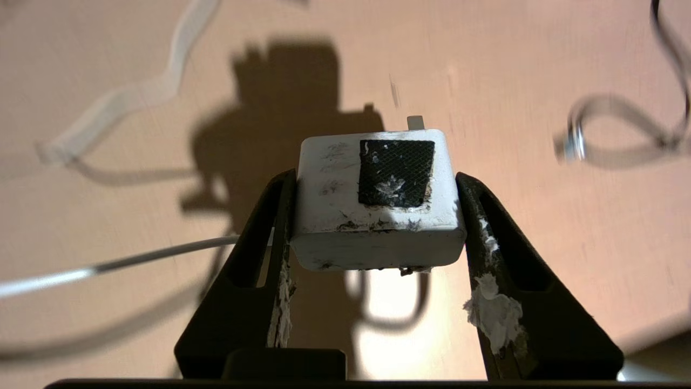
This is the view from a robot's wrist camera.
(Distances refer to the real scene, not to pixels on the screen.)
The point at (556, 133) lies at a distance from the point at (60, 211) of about fifteen inches.
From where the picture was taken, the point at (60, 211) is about ten inches away.
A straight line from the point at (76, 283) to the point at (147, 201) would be three inches long.
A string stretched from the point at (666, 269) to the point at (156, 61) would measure sixteen inches.
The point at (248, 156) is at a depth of ten inches.
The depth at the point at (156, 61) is ten inches.
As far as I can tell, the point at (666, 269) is ten inches from the camera.
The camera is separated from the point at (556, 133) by ten inches.
